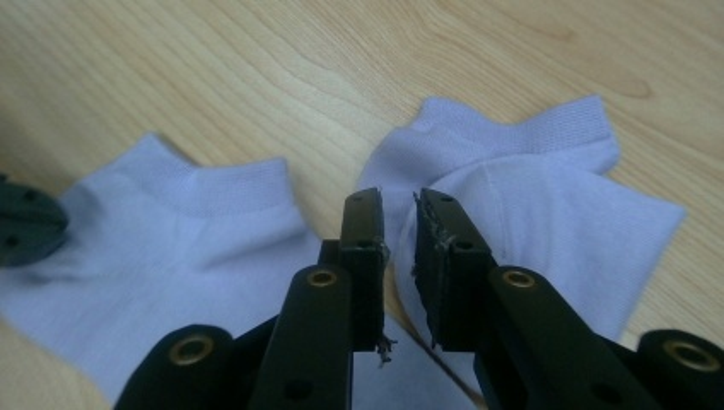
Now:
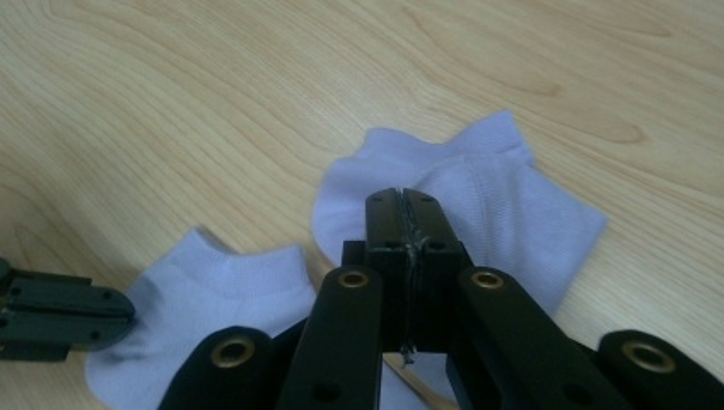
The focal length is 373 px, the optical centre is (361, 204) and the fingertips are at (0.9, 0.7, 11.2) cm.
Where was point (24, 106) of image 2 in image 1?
out of view
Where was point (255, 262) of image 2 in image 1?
[228, 175]
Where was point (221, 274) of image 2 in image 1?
[183, 187]
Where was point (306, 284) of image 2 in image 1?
[291, 203]
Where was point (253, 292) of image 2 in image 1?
[224, 210]
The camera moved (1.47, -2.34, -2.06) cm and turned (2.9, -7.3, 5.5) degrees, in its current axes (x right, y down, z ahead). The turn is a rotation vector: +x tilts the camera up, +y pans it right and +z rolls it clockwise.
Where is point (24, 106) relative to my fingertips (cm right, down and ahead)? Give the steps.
Same point in image 1: out of view, so can't triangulate
Depth ≈ 21.6 cm
Right of the camera ≈ -19.7 cm
Down from the camera ≈ -5.7 cm
Offset = (right, down, depth) − fingertips = (-19.7, -5.7, 21.6) − (0.9, 0.7, 11.2) = (-20.6, -6.4, 10.4) cm
Would closing now pinch that exact spot? no
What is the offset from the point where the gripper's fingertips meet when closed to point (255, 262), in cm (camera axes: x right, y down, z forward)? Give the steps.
Same point in image 1: (228, 175)
Lens distortion: small
Without the rotation = (228, 175) rotated by (-2.9, 7.3, -5.5) degrees = (278, 205)
Parallax in y = 205 − 262 = -57 px
Pixels from centre = 205 − 204 = 1 px
Depth = (focal length × move down − pixels from centre × move ahead) ÷ parallax = (373 × (-2.34) − 1 × (-2.06)) ÷ (-57) = (-872.82 − (-2.06)) ÷ (-57) = -870.76 ÷ (-57) = 15.3 cm
Right of the camera = (x − centre x) × depth ÷ focal length = (255 − 361) × 15.3 ÷ 373 = -4.3 cm
Down from the camera = (y − centre y) × depth ÷ focal length = (262 − 204) × 15.3 ÷ 373 = 2.4 cm
Offset = (right, down, depth) − fingertips = (-4.3, 2.4, 15.3) − (0.9, 0.7, 11.2) = (-5.2, 1.7, 4.1) cm
Would closing now pinch that exact spot? no
